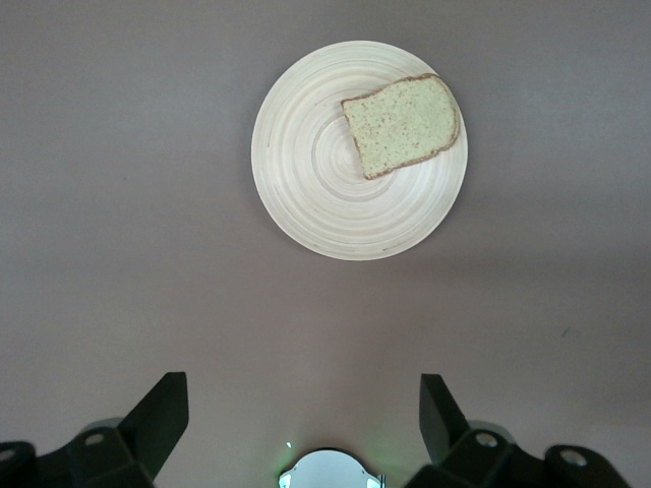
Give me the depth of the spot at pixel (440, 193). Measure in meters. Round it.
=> 0.57
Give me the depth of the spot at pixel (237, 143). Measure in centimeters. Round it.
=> 60
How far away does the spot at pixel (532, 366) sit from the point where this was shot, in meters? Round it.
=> 0.66
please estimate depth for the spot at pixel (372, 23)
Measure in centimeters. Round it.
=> 55
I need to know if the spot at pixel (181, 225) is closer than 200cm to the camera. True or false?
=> true
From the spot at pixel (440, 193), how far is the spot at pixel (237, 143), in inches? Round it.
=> 12
